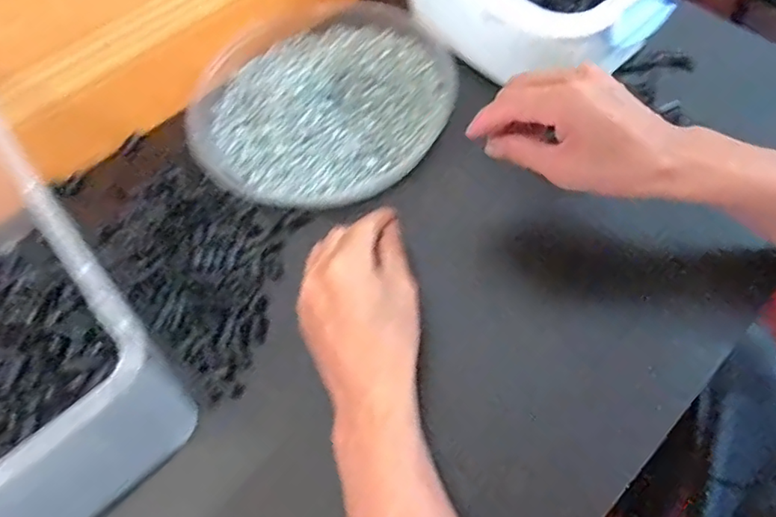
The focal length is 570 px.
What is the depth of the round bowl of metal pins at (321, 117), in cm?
51.9
